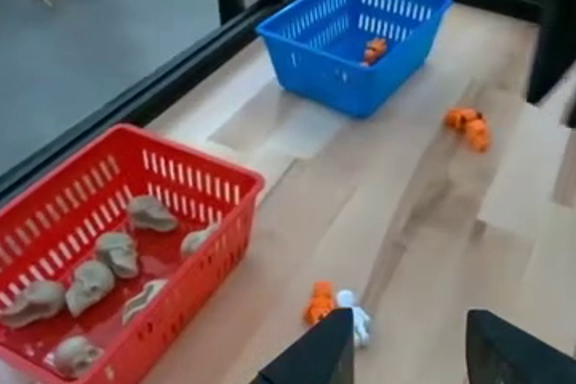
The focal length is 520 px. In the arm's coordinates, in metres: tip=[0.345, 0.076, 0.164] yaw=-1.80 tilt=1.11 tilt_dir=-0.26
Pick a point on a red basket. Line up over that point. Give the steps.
Red basket: at (31, 244)
Going straight down, the gripper lands: below the picture
Offset right in the picture ~ -0.193 m
Offset up in the picture ~ 0.139 m
Picture right, in the arm's axes = (cos(yaw), sin(yaw)) = (cos(-1.80), sin(-1.80)) = (-0.227, -0.974)
Picture up, in the arm's axes = (-sin(yaw), cos(yaw)) = (0.974, -0.227)
Move = offset right * picture right + offset up * picture up = -0.193 * (-0.227, -0.974) + 0.139 * (0.974, -0.227) = (0.179, 0.156) m
New position = tip + move = (0.345, 0.076) + (0.179, 0.156) = (0.524, 0.232) m
Distance to move = sqrt(0.179**2 + 0.156**2) = 0.237 m
Lined up before moving (within 0.02 m)? 0.237 >= 0.02, so no
